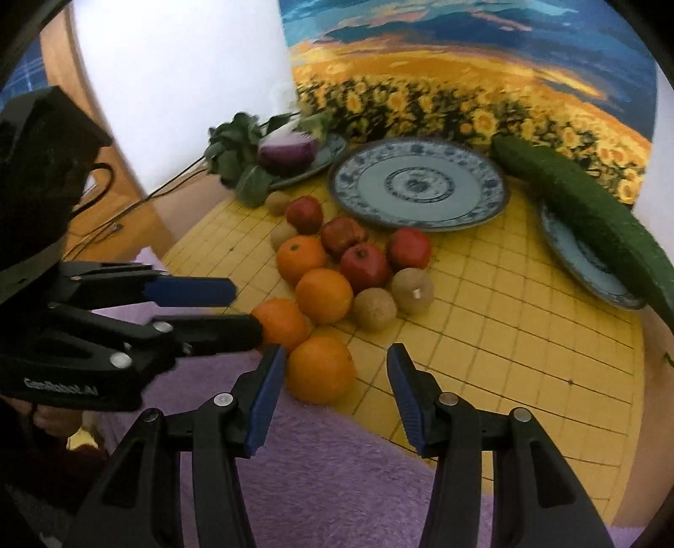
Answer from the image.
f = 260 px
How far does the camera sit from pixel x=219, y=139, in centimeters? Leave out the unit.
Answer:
25.7
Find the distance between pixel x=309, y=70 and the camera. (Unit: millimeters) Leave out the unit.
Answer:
280
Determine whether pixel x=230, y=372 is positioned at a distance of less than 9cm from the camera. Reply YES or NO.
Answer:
NO
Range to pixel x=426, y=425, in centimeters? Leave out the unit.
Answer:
6.5
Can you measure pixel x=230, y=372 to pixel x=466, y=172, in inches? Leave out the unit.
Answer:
11.1
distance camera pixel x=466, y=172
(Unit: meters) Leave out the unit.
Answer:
0.233
